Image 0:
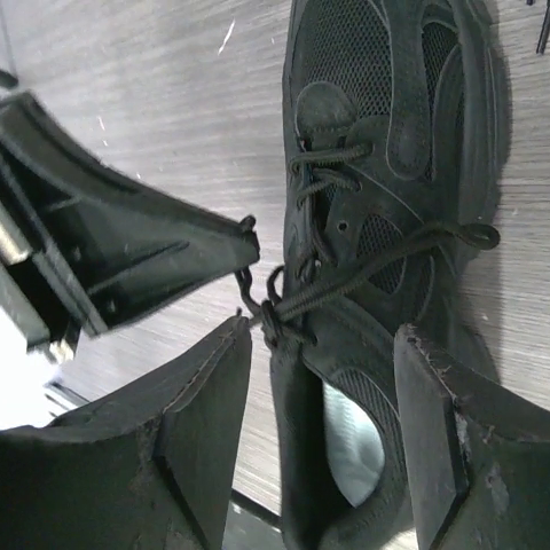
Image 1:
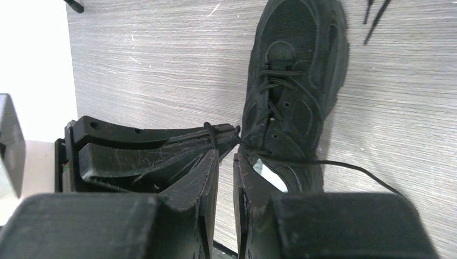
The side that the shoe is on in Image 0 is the right.
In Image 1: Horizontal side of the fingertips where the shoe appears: right
